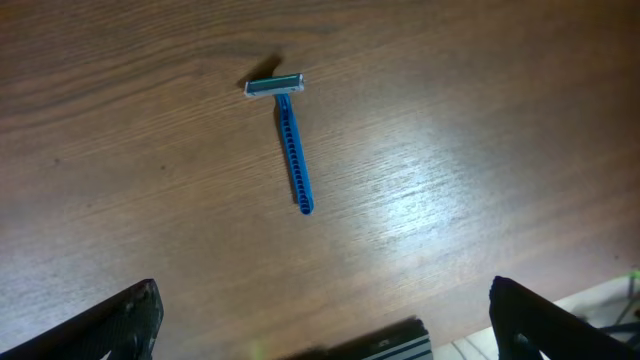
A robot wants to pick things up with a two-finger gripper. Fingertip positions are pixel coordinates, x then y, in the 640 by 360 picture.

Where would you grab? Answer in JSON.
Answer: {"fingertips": [[267, 60], [278, 107]]}

